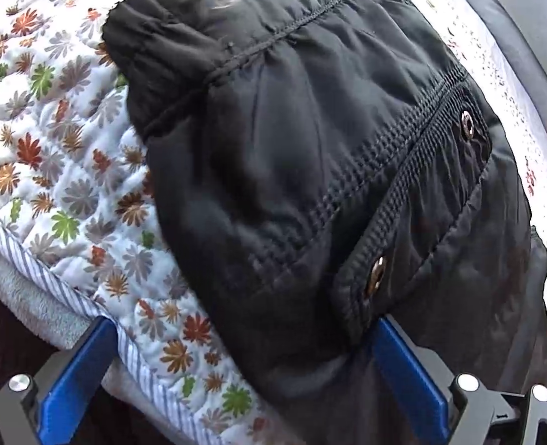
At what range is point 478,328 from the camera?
0.12 m

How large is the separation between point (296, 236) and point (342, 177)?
0.84 inches

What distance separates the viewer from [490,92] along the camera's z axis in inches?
16.61

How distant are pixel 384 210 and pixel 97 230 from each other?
9.8 cm

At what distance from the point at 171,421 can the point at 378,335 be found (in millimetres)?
87

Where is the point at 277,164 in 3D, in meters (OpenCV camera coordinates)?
(0.001, -0.015, 0.078)

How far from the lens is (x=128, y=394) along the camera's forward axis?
0.317ft

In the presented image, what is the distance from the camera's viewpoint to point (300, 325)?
3.62 inches

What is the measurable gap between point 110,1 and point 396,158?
0.14 m

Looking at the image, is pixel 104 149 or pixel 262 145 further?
pixel 104 149

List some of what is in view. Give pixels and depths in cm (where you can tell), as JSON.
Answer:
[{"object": "black pants", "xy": [315, 156], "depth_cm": 8.1}, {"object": "grey-blue pillow", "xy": [542, 19]}, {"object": "floral quilt", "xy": [31, 144], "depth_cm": 8.7}]

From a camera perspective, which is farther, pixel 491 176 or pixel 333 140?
pixel 491 176

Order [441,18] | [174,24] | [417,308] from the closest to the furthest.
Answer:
[174,24] < [417,308] < [441,18]

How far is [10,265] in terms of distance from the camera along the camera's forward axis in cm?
8.0

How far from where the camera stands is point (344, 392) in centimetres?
10.9

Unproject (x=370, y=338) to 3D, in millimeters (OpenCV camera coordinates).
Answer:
(38, 44, 109)

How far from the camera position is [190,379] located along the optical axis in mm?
105

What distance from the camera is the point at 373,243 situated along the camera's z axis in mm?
91
